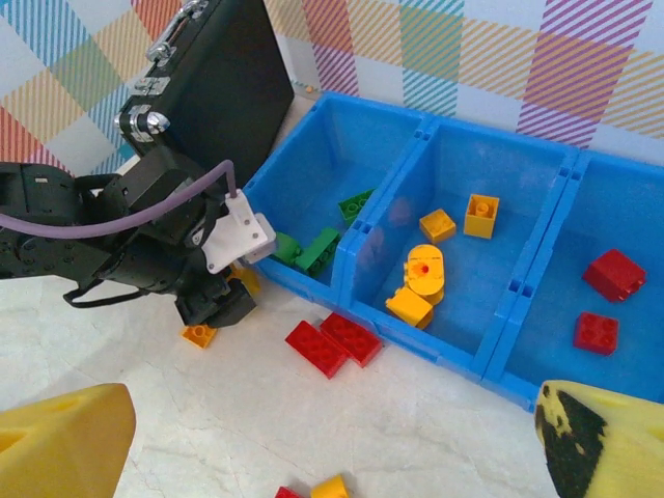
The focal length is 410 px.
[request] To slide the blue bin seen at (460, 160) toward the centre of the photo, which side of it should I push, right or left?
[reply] Right.
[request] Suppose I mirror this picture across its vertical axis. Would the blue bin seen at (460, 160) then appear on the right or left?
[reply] Left.
